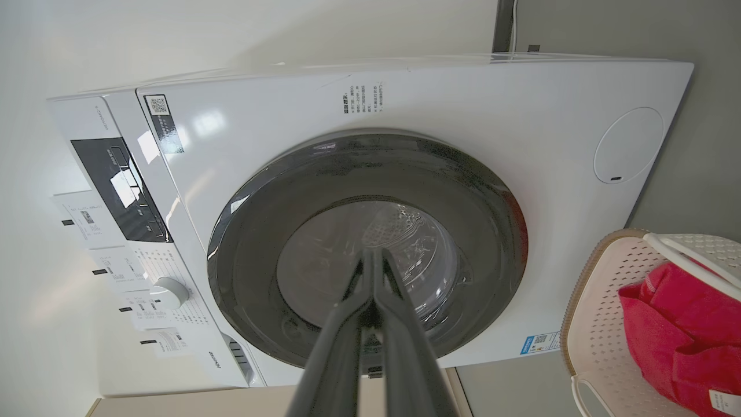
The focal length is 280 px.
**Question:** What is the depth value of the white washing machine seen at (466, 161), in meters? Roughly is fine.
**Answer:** 0.35 m, roughly.

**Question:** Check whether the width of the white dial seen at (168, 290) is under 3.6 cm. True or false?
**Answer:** False.

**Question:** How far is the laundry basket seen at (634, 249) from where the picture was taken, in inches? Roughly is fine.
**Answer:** 16 in.

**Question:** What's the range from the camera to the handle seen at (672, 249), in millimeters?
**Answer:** About 288 mm.

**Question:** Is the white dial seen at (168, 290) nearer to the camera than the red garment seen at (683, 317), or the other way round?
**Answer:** It looks like the red garment is nearer.

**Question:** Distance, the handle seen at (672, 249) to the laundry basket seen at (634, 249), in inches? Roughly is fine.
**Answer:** Estimated: 5 in.

